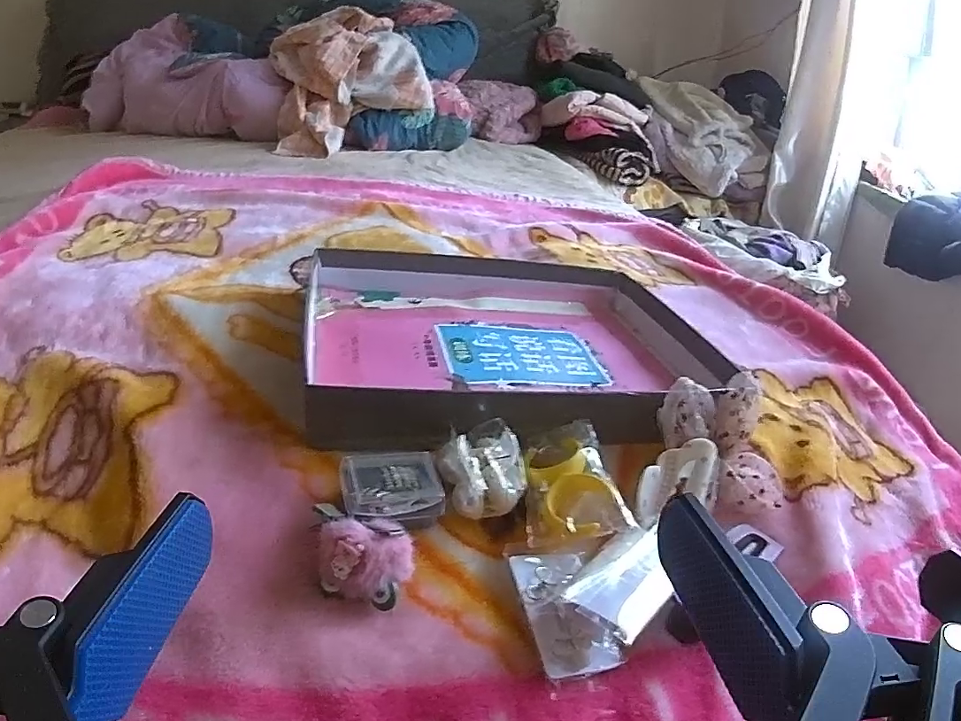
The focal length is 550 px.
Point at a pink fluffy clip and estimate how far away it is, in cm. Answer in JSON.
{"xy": [365, 561], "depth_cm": 20.5}
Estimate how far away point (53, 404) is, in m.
0.281
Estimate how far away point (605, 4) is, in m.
2.070
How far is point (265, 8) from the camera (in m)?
1.748
